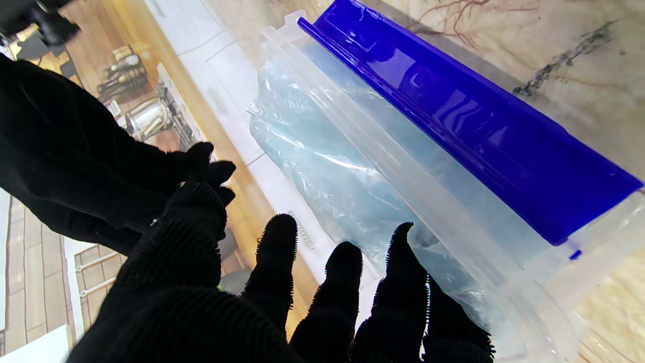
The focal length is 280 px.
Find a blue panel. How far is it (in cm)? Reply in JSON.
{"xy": [468, 126], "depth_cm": 10.2}
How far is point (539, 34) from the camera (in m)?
0.095
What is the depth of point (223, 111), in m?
0.582
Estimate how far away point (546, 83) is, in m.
0.102
